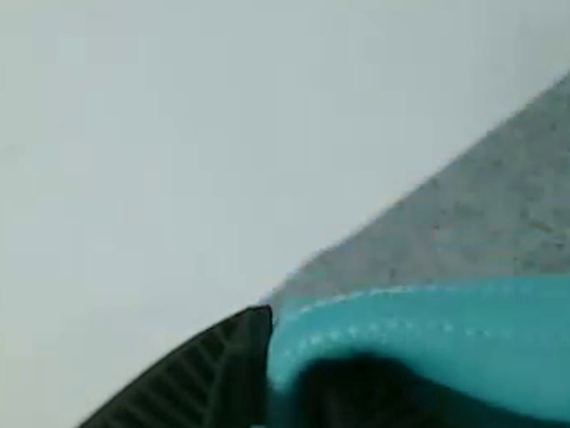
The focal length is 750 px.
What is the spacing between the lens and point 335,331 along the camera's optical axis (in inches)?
4.51

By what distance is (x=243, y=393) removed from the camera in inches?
4.62

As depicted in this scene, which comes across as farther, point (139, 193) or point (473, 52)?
point (139, 193)

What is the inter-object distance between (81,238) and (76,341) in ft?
0.281

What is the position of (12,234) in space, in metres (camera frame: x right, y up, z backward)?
(-0.156, -0.012, -0.443)

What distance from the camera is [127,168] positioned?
1.375ft

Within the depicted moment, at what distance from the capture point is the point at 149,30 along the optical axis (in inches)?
14.64

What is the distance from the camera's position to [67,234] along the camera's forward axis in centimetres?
44.4

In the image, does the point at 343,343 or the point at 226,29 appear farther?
the point at 226,29

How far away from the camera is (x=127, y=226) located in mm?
443

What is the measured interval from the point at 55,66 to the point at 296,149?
131 mm

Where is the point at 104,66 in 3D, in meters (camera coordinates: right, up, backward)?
(-0.090, 0.074, -0.382)

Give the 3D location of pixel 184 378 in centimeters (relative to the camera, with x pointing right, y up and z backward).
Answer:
(-1.5, -2.4, -11.3)

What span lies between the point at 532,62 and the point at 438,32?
0.058 m

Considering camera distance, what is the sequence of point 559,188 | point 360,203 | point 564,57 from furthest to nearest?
point 360,203, point 564,57, point 559,188

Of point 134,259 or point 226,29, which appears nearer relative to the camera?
point 226,29

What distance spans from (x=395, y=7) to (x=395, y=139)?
78mm

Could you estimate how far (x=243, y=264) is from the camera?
0.464 metres

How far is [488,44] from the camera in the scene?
1.279 feet

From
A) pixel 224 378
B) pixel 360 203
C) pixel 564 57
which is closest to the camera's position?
pixel 224 378

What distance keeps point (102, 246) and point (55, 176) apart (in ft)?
0.175

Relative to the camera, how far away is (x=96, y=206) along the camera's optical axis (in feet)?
1.421

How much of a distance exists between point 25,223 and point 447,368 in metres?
0.368
